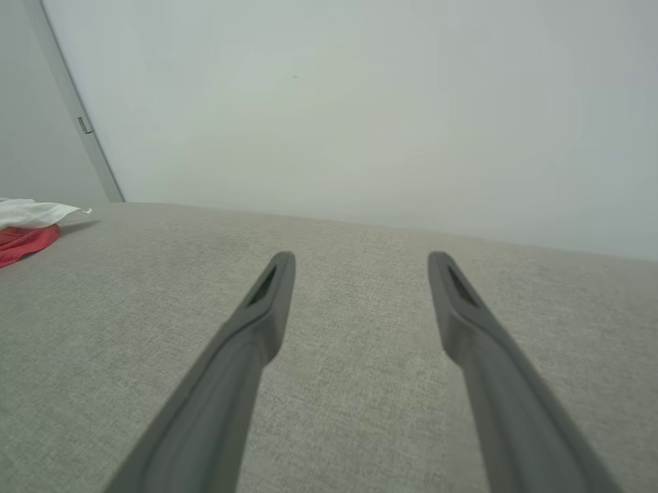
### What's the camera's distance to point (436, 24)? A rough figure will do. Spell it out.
sixteen inches

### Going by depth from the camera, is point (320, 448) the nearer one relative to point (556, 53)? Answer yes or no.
yes

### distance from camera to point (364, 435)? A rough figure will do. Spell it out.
six inches

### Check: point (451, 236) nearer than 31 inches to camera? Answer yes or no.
yes

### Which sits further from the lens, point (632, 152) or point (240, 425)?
point (632, 152)

